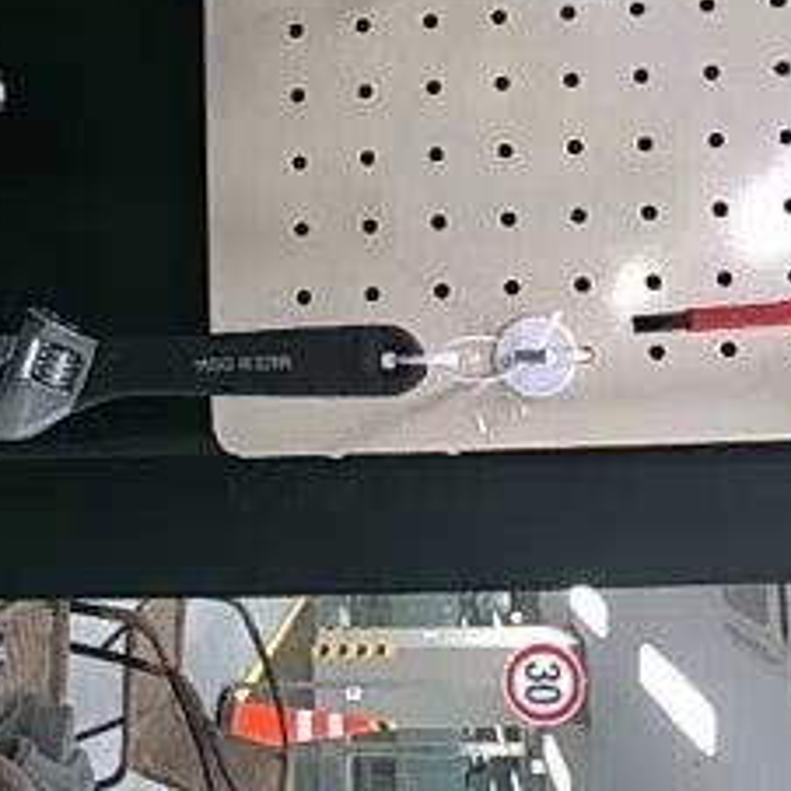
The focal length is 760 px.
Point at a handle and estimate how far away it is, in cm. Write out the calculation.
Position in the image: (316, 362)
Edges: (91, 371), (378, 361)
Span in the image = sqrt((378 - 91)**2 + (371 - 361)**2) = 287 px
Physical span ~ 8.8 cm
Distance from the camera = focal length * physical span / span in the image = 760 * 8.8 / 287 = 23.3 cm
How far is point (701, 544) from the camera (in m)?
0.336
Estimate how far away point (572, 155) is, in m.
0.317
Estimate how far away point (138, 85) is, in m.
0.376
